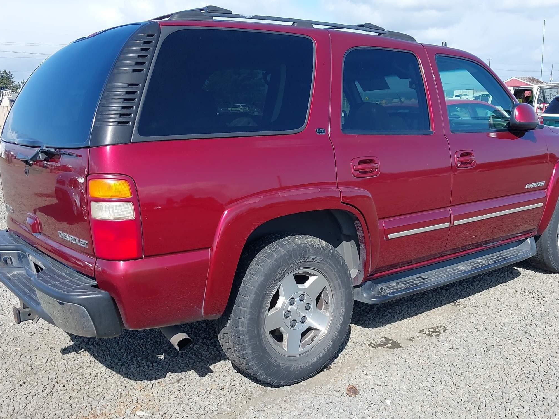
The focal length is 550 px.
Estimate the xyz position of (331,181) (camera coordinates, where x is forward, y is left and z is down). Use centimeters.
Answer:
(313, -30, -16)

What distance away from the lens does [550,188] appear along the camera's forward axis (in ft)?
15.1

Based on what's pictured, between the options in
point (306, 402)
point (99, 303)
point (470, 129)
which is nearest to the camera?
point (99, 303)

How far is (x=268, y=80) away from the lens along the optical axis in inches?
122

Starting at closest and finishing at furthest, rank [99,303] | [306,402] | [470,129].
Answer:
1. [99,303]
2. [306,402]
3. [470,129]

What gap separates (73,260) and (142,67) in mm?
1025

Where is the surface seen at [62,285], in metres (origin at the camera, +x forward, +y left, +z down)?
(2.70, 1.07, 0.38)

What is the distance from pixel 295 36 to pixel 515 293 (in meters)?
2.96

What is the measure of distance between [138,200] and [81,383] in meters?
1.43

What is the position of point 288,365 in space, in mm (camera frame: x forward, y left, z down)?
(3135, -52, 905)

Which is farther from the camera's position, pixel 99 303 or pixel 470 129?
pixel 470 129

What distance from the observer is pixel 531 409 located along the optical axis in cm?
292

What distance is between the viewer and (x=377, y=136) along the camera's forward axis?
3.45 meters

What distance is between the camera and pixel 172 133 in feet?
8.78

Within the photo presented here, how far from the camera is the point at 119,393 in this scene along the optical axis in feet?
10.4

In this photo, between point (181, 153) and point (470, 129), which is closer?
point (181, 153)

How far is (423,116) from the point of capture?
3.80m

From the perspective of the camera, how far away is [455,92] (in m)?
4.14

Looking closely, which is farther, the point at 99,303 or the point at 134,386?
the point at 134,386

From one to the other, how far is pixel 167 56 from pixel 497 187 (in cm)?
271

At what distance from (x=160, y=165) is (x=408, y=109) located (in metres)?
1.92

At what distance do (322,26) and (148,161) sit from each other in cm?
157

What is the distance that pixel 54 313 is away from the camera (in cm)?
270
